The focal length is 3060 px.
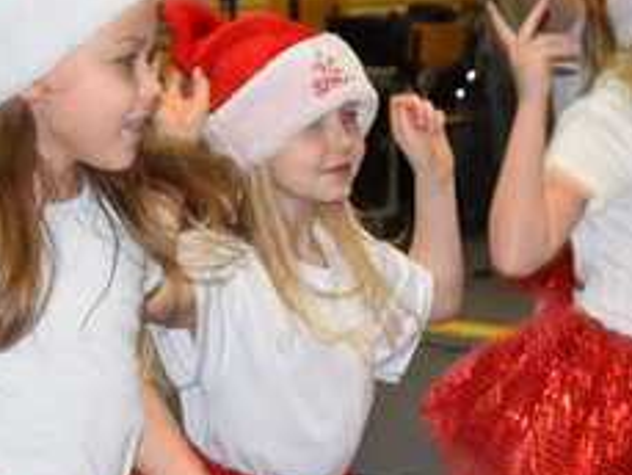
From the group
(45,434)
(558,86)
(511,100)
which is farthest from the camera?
(511,100)

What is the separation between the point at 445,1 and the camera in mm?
15851

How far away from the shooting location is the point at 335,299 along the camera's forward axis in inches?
158

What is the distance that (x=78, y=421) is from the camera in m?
3.60

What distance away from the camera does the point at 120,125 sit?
11.9 ft

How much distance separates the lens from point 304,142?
411 cm

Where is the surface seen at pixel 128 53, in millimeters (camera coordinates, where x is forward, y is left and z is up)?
(3725, 227, 222)

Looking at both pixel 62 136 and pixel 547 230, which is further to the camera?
pixel 547 230

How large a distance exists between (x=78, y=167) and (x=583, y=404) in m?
1.26

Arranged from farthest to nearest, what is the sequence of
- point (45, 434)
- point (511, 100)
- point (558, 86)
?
point (511, 100)
point (558, 86)
point (45, 434)

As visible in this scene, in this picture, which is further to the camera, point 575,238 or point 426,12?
point 426,12

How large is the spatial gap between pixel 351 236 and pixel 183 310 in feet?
1.03

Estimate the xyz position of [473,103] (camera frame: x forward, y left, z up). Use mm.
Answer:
(13030, -669, 570)

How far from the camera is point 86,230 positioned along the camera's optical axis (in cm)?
367

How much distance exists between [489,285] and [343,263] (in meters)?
7.58

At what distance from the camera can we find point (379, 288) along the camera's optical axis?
4046 mm

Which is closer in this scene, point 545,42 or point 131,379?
point 131,379

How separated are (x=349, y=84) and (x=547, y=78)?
0.28 metres

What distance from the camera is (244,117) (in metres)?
4.17

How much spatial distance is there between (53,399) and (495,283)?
8154 mm

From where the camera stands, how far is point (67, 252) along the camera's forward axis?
143 inches

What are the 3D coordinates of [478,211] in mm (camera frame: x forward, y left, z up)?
(13066, -695, 112)

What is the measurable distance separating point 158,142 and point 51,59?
0.34 metres
